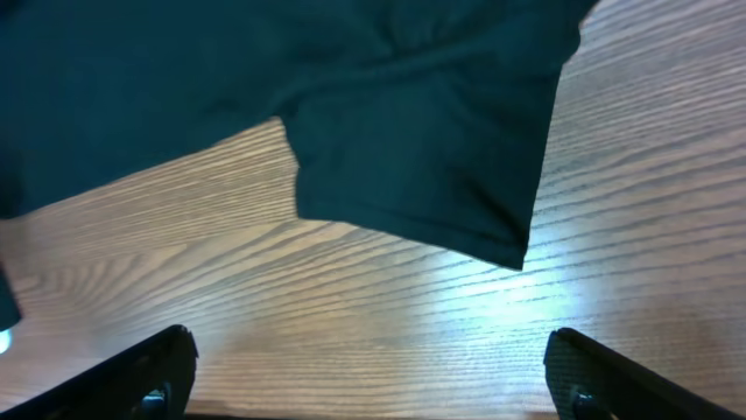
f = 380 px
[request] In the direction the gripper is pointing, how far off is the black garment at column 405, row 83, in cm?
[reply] Looks like 16.2 centimeters.
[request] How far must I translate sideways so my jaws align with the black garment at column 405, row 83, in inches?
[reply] I'd say 0.8 inches to the right.
